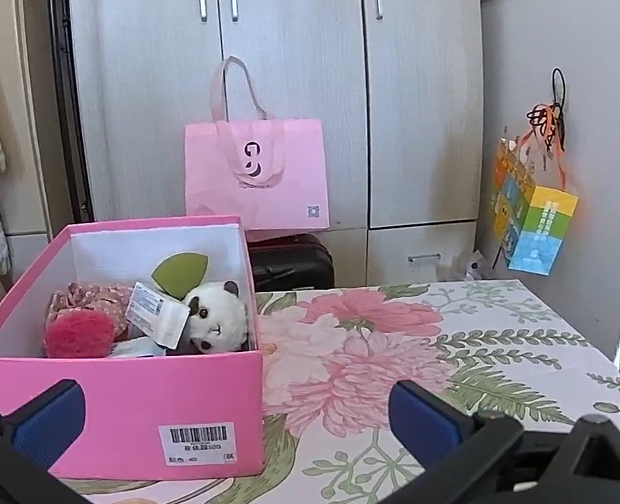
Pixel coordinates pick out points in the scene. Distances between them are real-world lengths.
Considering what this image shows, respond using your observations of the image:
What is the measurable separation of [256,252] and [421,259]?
53.0 cm

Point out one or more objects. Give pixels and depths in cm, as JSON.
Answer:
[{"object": "floral-covered desk", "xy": [455, 365], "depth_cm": 46.0}, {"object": "white tag", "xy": [156, 311], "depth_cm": 42.3}, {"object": "panda plush", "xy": [217, 318], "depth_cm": 42.9}, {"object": "red fluffy ball", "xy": [80, 334], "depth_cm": 37.0}, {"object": "pink box", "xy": [122, 385], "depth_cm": 27.3}, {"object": "barcode label", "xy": [199, 437], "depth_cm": 29.7}]

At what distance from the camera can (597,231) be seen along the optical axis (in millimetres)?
837

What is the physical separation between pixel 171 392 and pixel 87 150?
37.81 inches

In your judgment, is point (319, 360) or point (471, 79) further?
point (471, 79)

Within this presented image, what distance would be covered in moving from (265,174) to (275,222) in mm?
108

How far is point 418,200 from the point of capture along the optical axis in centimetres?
129.9

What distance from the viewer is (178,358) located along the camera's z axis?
0.27m

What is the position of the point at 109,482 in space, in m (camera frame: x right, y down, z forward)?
(-0.139, 0.166, 0.299)

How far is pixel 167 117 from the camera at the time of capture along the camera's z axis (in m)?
1.08

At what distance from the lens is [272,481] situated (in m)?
0.32

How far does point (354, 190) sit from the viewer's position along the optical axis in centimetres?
124.8

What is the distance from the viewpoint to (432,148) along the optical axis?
1.25m

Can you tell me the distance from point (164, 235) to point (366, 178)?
798mm

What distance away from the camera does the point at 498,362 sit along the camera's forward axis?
0.46 meters

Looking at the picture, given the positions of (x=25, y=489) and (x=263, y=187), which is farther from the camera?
(x=263, y=187)

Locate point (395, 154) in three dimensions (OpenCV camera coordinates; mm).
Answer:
(226, -253, 1239)

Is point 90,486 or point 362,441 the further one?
point 362,441
